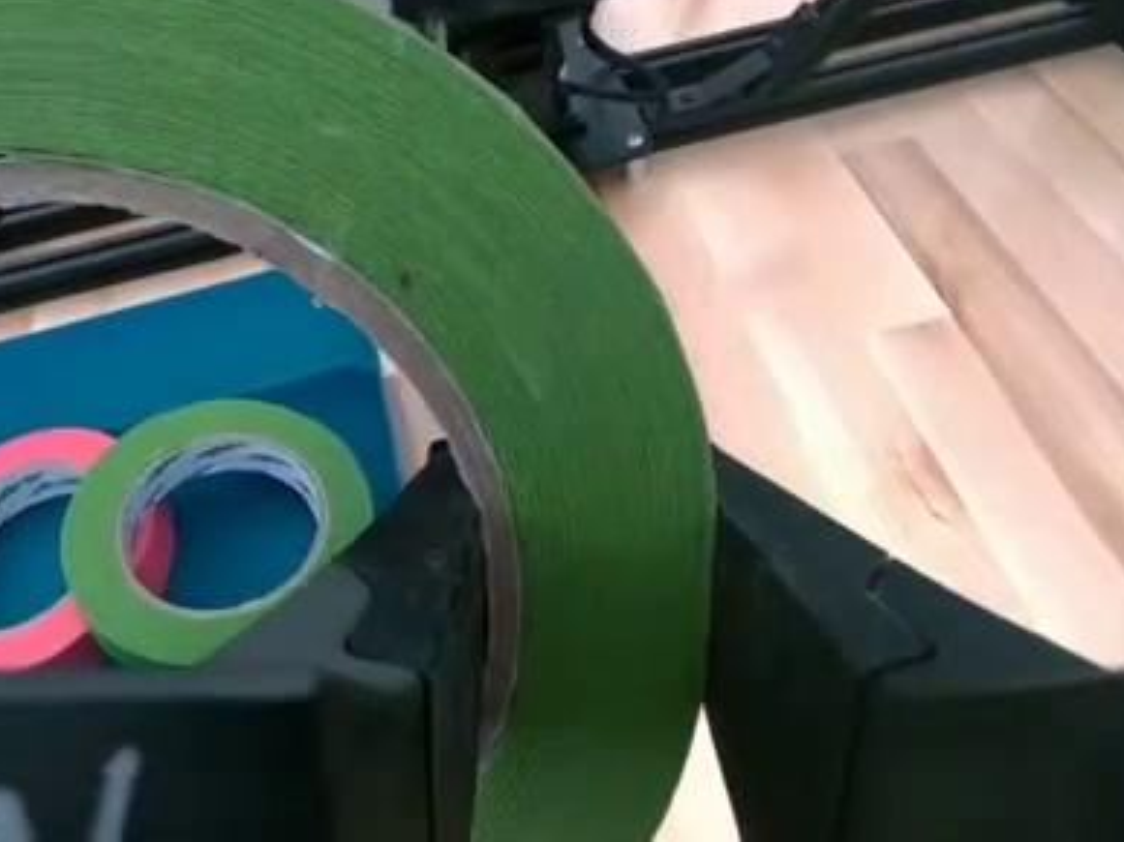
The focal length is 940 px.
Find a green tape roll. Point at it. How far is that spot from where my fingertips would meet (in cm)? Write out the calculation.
Where the fingertips would meet: pixel (588, 493), depth ≈ 11.0 cm
Green tape roll: pixel (213, 436), depth ≈ 39.9 cm
Forward = object depth - fingertip depth = 39.9 - 11.0 = 28.9 cm
Right of the fingertips ≈ -13.2 cm
Down from the fingertips ≈ 2.7 cm
Straight-line distance = √(forward² + right² + down²) = √(28.9² + (-13.2)² + 2.7²) = 31.9 cm
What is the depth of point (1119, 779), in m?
0.039
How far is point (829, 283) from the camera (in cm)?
46.6
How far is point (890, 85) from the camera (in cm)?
54.9
